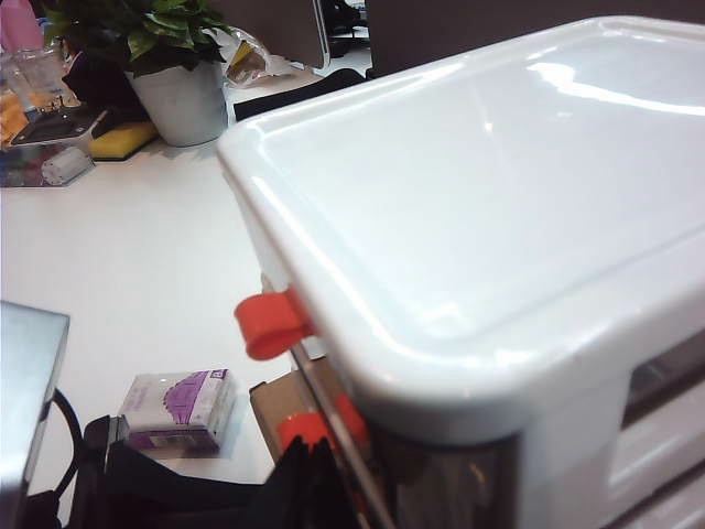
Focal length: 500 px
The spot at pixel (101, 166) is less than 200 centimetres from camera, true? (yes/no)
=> yes
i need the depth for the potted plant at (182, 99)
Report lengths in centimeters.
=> 82.9
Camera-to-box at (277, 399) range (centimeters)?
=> 27.0
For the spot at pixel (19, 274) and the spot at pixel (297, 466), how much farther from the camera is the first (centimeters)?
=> 51.8
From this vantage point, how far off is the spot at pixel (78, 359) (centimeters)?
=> 46.4
